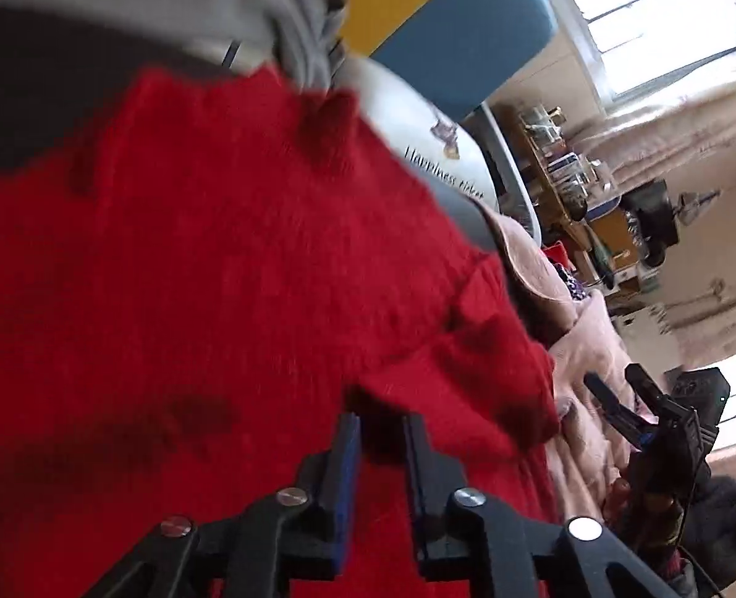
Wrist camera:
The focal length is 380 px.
| real distance the spot at (x=647, y=186) to the spot at (x=212, y=147) (inches) | 106.2 |
| straight-line distance the spot at (x=377, y=267) to the spot at (x=378, y=212) (inches) | 1.9 |
| distance between the spot at (x=691, y=276) and the spot at (x=511, y=227) (inches) | 117.9 |
